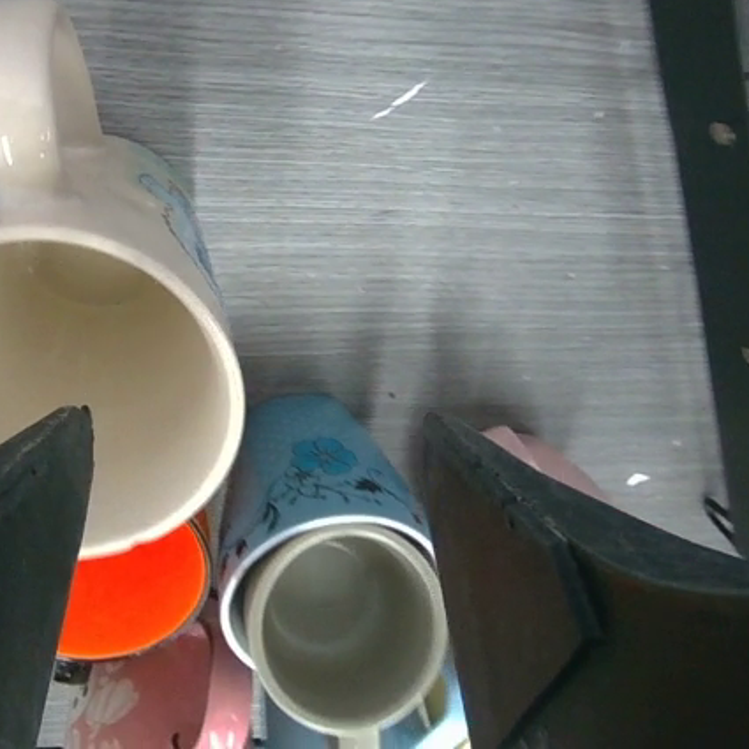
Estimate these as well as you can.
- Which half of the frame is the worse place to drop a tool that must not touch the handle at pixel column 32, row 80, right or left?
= left
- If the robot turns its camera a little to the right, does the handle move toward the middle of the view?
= no
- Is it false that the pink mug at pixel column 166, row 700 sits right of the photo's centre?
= yes
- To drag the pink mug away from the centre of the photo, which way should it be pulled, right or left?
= left
